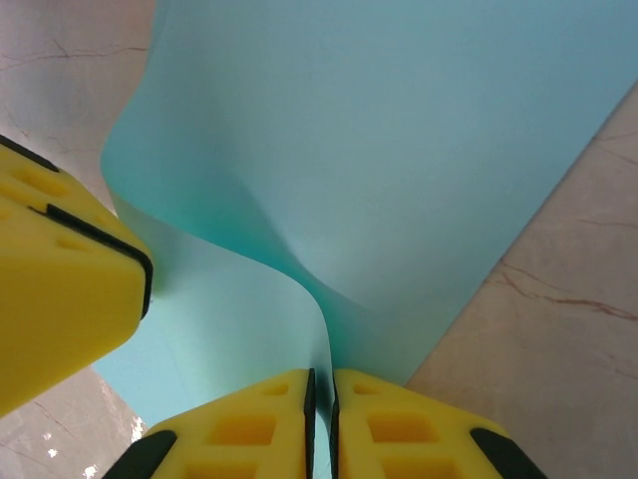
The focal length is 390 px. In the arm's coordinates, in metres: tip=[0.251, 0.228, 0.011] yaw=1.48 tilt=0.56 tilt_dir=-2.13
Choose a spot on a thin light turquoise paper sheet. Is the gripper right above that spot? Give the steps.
Thin light turquoise paper sheet: pixel (326, 165)
Where the gripper would land: (321, 387)
Gap right in the image ≈ 0.001 m
Gap up in the image ≈ 0.052 m
Image right, in the arm's axes = (cos(yaw), sin(yaw)) = (cos(1.48), sin(1.48)) = (0.091, 0.996)
Image up, in the arm's axes = (-sin(yaw), cos(yaw)) = (-0.996, 0.091)
Move = gap right · image right + gap up · image up = 0.001 · (0.091, 0.996) + 0.052 · (-0.996, 0.091) = (-0.052, 0.006) m
Target = tip + move = (0.251, 0.228) + (-0.052, 0.006) = (0.199, 0.234) m
Distance to move = √((-0.052)² + 0.006²) = 0.052 m
Lined up (within 0.02 m)? 0.052 ≥ 0.02, so no
